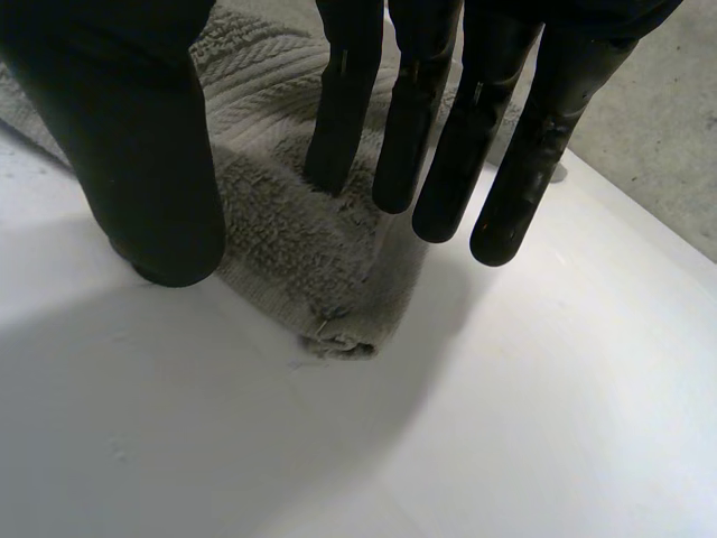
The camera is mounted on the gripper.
(1) Does the point at 714,296 lie beyond 200 millimeters of the camera?
Solution: Yes
(2) Does the point at 678,293 lie beyond 190 millimeters of the camera?
Solution: Yes
(3) Does the point at 618,221 lie beyond 300 millimeters of the camera?
Solution: Yes
(4) Does the point at 84,214 lie beyond 450 millimeters of the camera?
Solution: No
